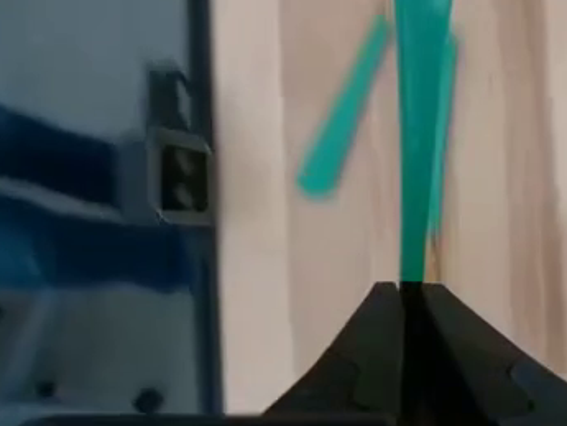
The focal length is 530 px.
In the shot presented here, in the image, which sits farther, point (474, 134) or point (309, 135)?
point (309, 135)

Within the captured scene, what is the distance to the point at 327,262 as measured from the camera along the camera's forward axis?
0.911 ft

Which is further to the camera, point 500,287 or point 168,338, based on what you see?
point 168,338

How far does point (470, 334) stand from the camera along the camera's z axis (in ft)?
0.256

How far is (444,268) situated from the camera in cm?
24.8

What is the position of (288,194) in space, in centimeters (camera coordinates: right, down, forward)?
(0.4, -1.0, 29.0)

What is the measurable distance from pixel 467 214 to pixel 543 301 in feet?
0.172

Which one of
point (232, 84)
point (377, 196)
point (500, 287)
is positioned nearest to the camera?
point (500, 287)

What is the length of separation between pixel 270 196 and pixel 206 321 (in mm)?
83

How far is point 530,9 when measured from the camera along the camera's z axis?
232 millimetres

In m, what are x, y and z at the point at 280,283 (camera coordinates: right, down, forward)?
(-0.001, 0.038, 0.291)

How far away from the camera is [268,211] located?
29.5cm

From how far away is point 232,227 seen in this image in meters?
0.306

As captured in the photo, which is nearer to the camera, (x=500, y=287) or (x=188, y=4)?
(x=500, y=287)

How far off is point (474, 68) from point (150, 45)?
0.657 feet

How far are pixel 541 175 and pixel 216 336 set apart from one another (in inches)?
7.72

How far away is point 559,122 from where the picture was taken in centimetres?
22.5

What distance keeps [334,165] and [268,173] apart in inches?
1.56

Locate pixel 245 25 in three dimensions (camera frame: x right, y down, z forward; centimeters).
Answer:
(-2.0, -10.6, 30.5)

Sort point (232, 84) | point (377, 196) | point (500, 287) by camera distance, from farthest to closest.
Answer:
point (232, 84)
point (377, 196)
point (500, 287)

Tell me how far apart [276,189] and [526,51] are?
0.145 meters

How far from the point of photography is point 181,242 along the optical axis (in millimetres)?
323

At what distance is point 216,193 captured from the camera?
0.312 meters
